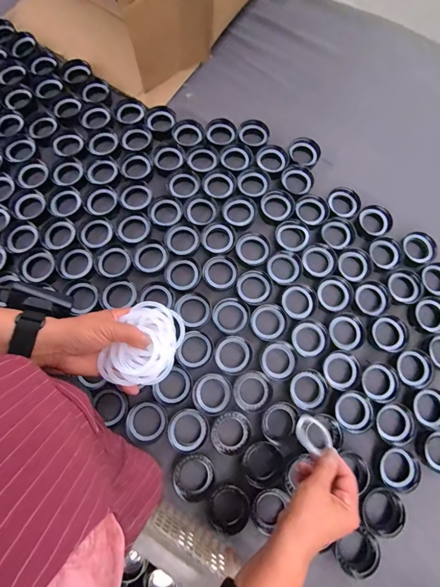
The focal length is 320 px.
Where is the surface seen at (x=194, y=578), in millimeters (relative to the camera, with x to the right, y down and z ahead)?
(-33, 369, 411)

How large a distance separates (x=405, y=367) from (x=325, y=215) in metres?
0.333

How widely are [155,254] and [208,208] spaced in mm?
153

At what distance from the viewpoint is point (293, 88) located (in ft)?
3.292

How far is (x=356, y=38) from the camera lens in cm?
95.0

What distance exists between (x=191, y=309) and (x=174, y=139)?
0.391m

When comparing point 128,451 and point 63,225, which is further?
point 63,225

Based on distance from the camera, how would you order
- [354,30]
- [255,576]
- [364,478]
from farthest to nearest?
[354,30]
[364,478]
[255,576]

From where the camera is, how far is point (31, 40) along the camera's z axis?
0.815 meters

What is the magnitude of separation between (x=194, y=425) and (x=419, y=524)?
17.71 inches

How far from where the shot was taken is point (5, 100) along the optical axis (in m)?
0.755

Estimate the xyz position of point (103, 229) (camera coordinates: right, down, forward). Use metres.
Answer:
(-0.237, -0.130, 0.643)

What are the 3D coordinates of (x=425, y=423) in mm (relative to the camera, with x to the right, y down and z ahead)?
(374, 237, 576)

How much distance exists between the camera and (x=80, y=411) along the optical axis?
0.342m

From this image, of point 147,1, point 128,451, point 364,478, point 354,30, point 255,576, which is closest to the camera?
point 255,576

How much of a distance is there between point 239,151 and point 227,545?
0.777 meters

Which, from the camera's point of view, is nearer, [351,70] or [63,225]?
[63,225]

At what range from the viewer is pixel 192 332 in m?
0.575

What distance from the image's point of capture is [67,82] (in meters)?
0.781

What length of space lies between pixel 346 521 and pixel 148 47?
3.110ft

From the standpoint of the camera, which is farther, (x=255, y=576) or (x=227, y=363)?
(x=227, y=363)

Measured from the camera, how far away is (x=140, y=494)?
439 mm

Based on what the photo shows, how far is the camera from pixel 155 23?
0.680 metres
